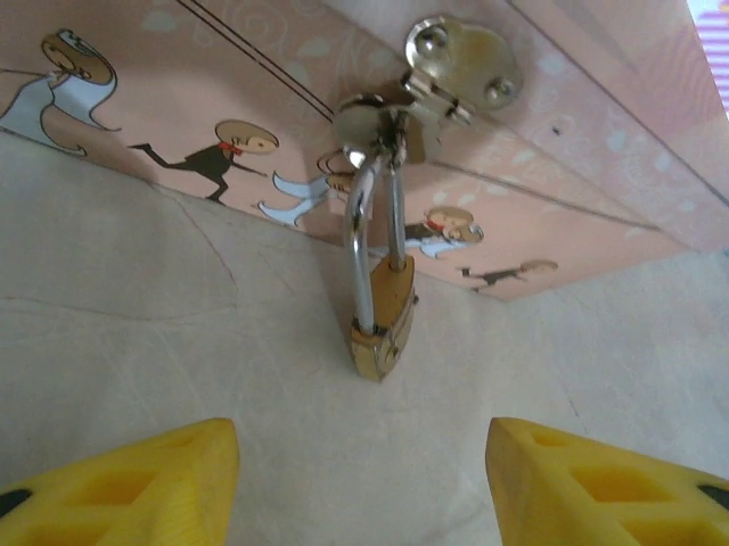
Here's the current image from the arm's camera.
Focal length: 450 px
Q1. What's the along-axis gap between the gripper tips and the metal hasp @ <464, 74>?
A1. 1.3 centimetres

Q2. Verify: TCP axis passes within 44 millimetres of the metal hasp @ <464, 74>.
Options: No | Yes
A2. No

